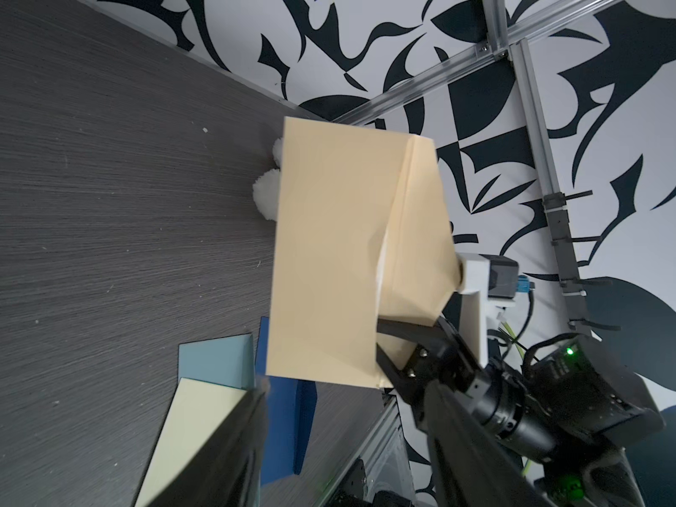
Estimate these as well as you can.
Q: Depth of the letter paper at <382, 264> from the viewer? Reply in plain English.
A: I'd estimate 0.24 metres.
Q: Compute the depth of pixel <587, 385> in camera coordinates. Reply in plain English.
A: Roughly 0.21 metres from the viewpoint.
Q: which one closer to camera, the tan envelope at <324, 246> or pixel <294, 448>? Reply in plain English.
A: The tan envelope at <324, 246> is nearer.
Q: What margin of depth does pixel <100, 425> have over pixel <314, 167>? Reply in plain English.
A: 0.06 metres more distance.
Q: Can you tell if pixel <31, 405> is closer to the camera than pixel <247, 36>?
A: Yes
